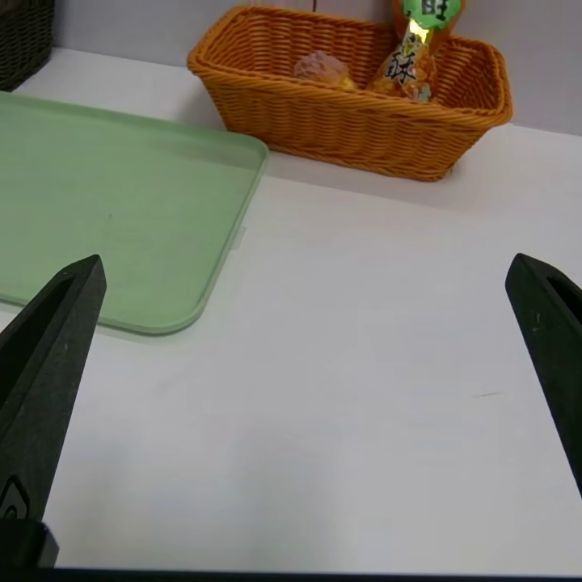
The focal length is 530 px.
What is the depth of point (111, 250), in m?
0.415
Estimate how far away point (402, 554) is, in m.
0.268
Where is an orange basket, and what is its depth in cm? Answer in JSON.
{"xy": [356, 128], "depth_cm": 47.8}
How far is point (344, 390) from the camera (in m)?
0.338
